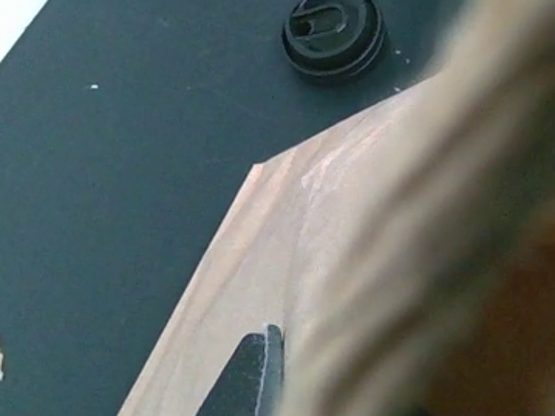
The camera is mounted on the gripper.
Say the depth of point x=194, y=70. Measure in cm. 57.6 cm
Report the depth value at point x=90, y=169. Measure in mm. 555 mm
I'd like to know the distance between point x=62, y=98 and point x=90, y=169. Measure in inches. 4.3 in
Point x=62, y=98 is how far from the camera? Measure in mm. 616 mm
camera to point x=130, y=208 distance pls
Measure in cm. 51.8 cm
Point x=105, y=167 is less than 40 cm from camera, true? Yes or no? no
